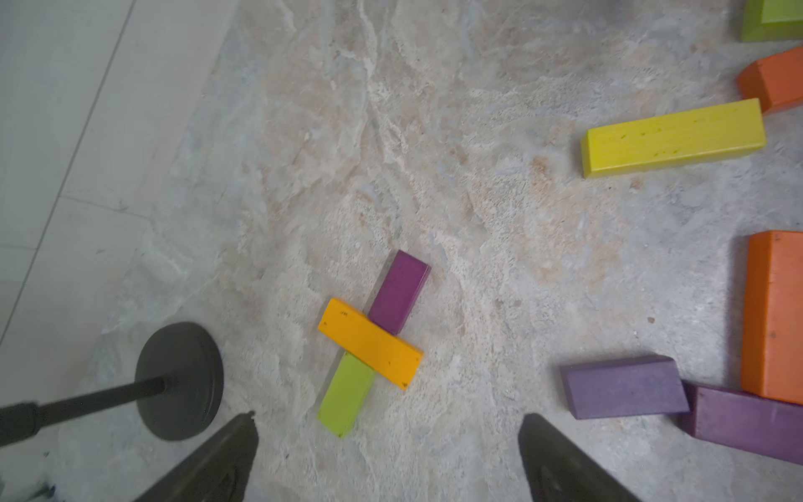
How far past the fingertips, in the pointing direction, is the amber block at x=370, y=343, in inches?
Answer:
4.4
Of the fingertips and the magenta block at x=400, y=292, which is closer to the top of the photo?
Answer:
the magenta block at x=400, y=292
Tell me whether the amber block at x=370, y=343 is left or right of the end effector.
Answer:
left
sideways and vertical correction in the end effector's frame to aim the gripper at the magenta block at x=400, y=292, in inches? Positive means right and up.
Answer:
(0.3, -1.3)
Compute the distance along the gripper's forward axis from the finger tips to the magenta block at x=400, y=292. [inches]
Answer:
5.0
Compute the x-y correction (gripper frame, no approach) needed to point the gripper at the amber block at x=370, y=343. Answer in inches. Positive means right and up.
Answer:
(-0.6, -2.7)
